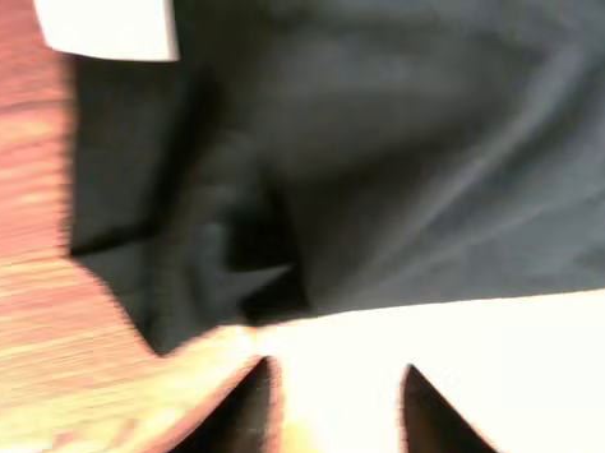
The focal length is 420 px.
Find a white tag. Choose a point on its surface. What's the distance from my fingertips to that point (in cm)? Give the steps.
Where the fingertips would meet: pixel (337, 377), depth ~ 9.5 cm
White tag: pixel (109, 26), depth ~ 12.2 cm
Ahead = object depth - fingertip depth = 12.2 - 9.5 = 2.7 cm
Right of the fingertips ~ -6.8 cm
Down from the fingertips ~ -9.5 cm
Straight-line distance = sqrt(ahead**2 + right**2 + down**2) = sqrt(2.7**2 + (-6.8)**2 + (-9.5)**2) = 12.0 cm
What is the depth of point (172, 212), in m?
0.156
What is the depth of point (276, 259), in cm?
17.5
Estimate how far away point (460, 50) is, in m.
0.142
